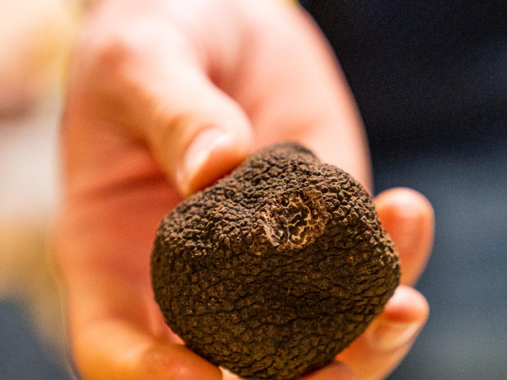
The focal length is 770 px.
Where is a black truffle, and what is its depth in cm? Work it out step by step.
Position in the image: (274, 265)
Edges: (165, 316), (375, 218)
Span in the image = sqrt((375 - 165)^2 + (316 - 218)^2) = 232 px
Physical span: about 6.0 cm
Distance from the camera = focal length * physical span / span in the image = 770 * 6.0 / 232 = 19.9 cm
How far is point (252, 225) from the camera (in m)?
0.194
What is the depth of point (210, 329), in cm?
20.0
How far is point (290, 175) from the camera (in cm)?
19.9
